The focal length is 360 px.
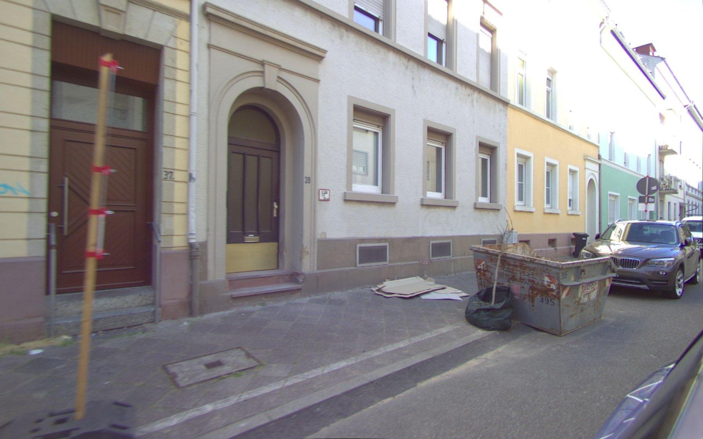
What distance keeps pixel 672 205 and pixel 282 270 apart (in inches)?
1385

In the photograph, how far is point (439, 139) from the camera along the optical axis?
355 inches

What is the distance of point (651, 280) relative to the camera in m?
7.05

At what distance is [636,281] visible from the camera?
7.24 metres

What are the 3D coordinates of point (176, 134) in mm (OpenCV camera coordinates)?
(-2282, -1039, 4878)

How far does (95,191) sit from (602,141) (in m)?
19.6

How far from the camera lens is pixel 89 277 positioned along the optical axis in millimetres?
4770

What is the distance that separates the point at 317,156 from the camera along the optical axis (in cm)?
634

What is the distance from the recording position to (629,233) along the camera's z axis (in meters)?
9.41

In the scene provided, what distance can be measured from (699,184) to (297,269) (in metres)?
50.3

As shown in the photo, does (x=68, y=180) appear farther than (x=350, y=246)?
No

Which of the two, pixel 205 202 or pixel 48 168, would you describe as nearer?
pixel 48 168

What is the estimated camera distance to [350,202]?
22.6 ft

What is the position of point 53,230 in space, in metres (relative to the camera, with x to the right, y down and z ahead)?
(-3.66, 0.18, 4.53)

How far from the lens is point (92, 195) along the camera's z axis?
4.80m

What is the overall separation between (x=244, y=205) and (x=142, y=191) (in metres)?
1.51

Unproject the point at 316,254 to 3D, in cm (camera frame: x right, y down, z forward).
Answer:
(-52, 65, 631)

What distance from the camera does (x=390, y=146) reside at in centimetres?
762

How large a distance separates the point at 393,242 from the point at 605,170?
15088mm

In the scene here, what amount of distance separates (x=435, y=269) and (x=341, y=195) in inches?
126

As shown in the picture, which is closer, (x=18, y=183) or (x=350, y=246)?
(x=18, y=183)

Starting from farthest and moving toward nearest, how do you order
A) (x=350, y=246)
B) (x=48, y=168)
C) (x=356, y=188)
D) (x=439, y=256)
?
(x=439, y=256), (x=356, y=188), (x=350, y=246), (x=48, y=168)

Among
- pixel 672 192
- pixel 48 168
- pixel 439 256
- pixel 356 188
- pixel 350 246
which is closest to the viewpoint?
pixel 48 168
